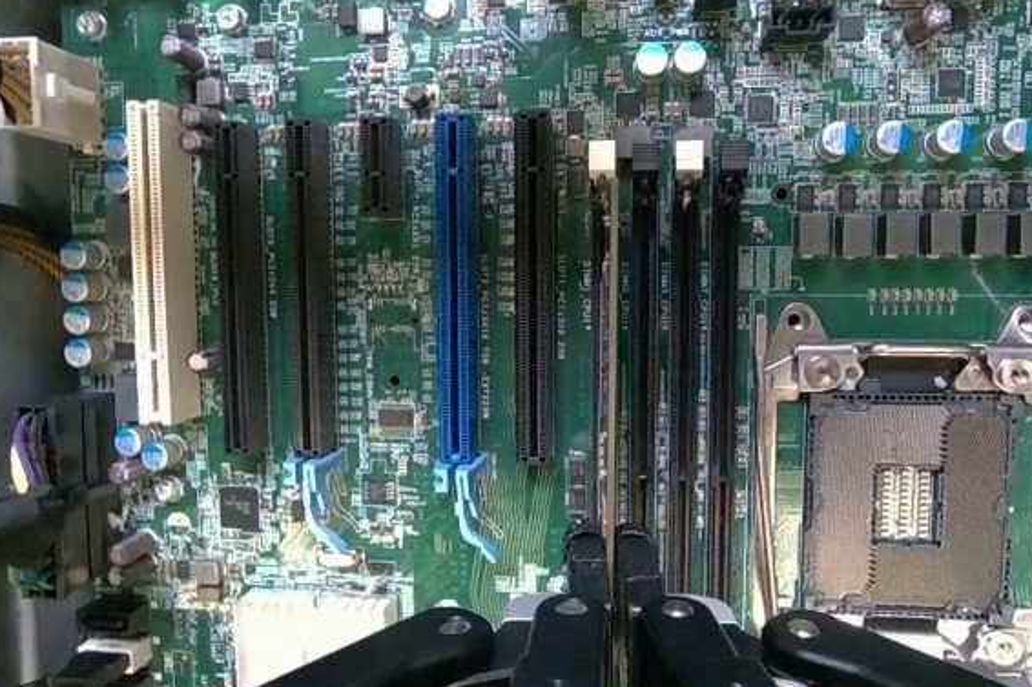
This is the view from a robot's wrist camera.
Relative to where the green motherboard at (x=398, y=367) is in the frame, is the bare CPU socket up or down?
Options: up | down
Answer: down
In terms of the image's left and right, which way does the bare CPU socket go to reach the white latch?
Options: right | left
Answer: left
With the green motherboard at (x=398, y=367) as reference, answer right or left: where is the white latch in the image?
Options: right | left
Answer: right
